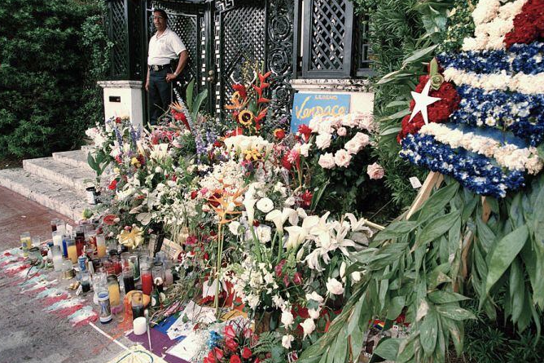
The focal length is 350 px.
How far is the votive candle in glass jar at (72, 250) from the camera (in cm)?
323.8
